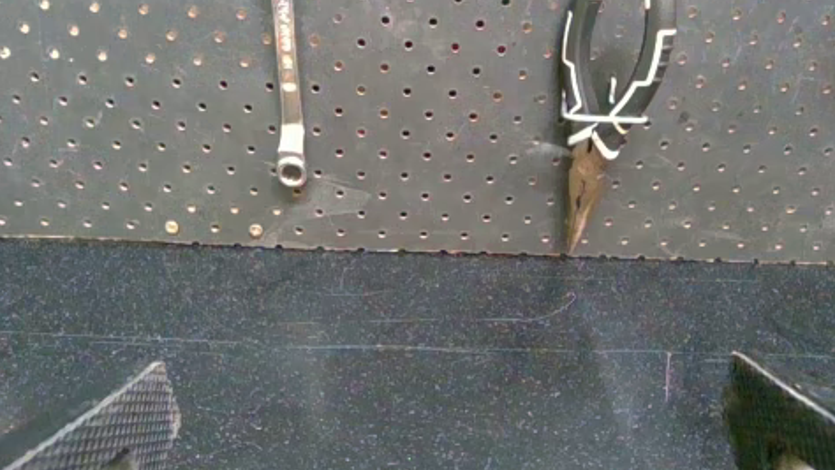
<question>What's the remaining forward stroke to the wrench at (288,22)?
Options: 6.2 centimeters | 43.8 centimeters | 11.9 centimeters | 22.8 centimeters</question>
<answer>22.8 centimeters</answer>
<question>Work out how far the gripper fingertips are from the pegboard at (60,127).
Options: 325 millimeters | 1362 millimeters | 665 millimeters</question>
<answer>325 millimeters</answer>
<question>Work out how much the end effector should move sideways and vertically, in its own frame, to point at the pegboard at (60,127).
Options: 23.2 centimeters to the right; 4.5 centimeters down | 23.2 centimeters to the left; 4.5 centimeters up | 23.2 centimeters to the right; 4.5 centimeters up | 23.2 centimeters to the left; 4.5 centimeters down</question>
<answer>23.2 centimeters to the left; 4.5 centimeters down</answer>
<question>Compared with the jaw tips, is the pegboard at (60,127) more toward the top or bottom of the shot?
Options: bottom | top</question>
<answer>top</answer>
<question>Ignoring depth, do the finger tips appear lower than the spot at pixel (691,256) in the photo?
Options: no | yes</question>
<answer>yes</answer>
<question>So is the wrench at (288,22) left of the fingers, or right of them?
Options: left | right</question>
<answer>left</answer>
